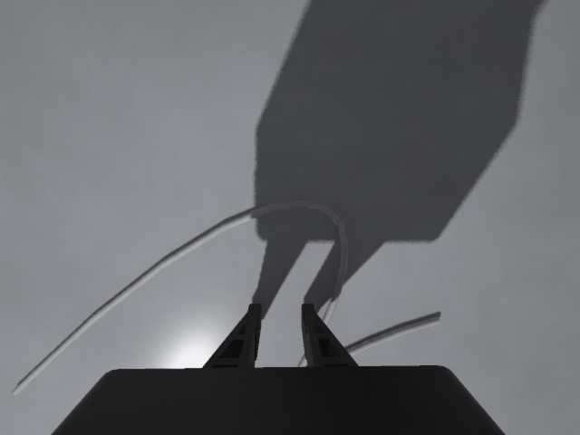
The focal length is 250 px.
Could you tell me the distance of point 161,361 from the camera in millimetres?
151

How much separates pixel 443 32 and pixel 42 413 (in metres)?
0.311

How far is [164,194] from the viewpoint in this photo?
0.442 ft

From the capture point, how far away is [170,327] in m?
0.148

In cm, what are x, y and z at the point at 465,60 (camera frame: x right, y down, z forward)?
(8.8, -7.9, 12.8)

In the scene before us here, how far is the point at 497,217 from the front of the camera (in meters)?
0.142

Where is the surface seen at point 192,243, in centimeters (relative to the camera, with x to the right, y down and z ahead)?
(-5.2, 1.4, 13.6)

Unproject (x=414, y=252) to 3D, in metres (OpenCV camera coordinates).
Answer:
(0.071, 0.020, 0.144)

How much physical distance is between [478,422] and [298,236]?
100 millimetres

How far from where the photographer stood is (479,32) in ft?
0.414

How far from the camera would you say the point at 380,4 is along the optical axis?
0.123m

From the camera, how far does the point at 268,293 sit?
146 mm

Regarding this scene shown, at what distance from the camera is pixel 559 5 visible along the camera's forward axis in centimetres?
12.5

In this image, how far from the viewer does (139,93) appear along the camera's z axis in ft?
0.414
